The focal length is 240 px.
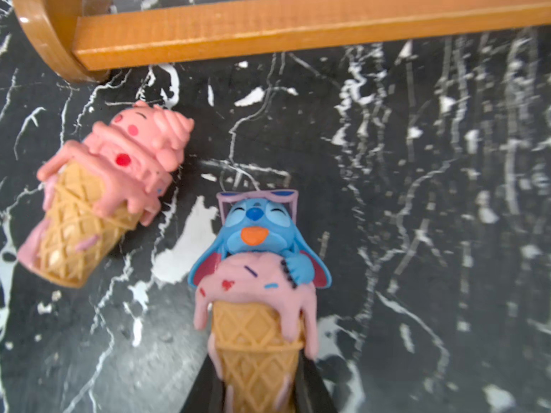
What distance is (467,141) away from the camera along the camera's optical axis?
127 millimetres

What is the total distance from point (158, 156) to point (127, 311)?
0.07m

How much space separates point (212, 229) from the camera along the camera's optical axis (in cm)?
11.3

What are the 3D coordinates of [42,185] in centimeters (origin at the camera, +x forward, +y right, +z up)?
(11.1, -11.6, 1.0)

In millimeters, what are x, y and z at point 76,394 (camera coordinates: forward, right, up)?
(100, -89, -79)

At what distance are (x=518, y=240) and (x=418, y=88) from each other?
0.08 metres

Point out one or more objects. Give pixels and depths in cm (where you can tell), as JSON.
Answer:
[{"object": "black marble-patterned tabletop", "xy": [447, 252], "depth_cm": 11.9}, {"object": "blue-topped ice-cream cone", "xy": [254, 348], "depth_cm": 6.4}, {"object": "blue-creature ice-cream toy", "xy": [254, 282]}]

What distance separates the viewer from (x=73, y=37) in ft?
0.31

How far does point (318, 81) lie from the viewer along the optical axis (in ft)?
0.42

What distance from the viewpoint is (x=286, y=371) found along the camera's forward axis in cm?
6.7

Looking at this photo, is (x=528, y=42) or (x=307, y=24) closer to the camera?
(x=307, y=24)

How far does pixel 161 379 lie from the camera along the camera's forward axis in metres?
0.10

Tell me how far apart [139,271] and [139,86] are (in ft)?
0.29

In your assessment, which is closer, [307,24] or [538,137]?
[307,24]

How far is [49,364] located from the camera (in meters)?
0.10

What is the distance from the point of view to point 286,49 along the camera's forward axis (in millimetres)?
109

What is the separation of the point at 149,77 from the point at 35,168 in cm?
7.1
